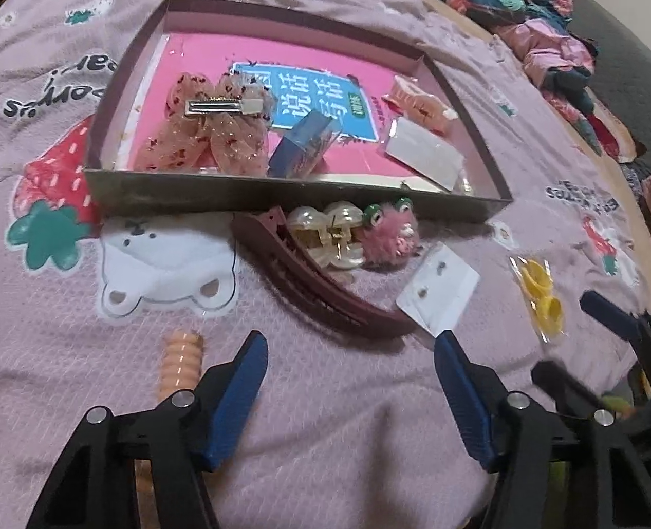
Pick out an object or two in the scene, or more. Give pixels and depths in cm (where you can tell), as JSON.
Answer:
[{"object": "lace bow clip", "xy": [210, 124]}, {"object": "dark red hair clip", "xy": [318, 283], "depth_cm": 14.5}, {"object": "shallow box", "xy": [292, 193], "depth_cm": 16.3}, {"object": "white earring card", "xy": [439, 288], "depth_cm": 19.1}, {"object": "peach spiral hair tie", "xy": [182, 360]}, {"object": "purple blanket", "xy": [40, 344]}]

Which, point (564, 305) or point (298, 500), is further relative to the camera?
point (564, 305)

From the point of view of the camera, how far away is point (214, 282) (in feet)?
0.50

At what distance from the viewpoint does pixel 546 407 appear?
18.9 centimetres

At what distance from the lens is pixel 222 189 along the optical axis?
14.8cm

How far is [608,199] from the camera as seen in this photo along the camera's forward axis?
0.42 m

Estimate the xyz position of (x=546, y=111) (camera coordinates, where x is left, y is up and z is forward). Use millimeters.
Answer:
(-476, 338, 506)

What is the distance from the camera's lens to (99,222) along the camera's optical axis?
140mm

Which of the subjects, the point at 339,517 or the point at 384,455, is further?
the point at 384,455

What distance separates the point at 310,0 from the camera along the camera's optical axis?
12.28 inches

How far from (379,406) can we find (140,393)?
11.9cm

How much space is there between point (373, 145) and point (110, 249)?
8.13 inches

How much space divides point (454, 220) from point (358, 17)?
313 mm

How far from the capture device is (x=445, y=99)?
0.30 metres

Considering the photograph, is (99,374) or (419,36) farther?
(419,36)

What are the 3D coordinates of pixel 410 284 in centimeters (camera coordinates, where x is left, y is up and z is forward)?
(-5.2, -1.2, 18.8)

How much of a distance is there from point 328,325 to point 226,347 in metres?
0.05

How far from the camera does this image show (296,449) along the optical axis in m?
0.13
